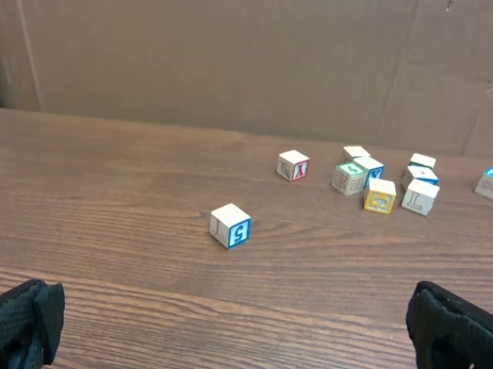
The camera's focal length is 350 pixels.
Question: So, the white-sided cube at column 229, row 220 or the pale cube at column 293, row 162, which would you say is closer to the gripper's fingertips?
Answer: the white-sided cube

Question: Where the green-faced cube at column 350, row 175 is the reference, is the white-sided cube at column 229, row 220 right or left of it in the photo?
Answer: left

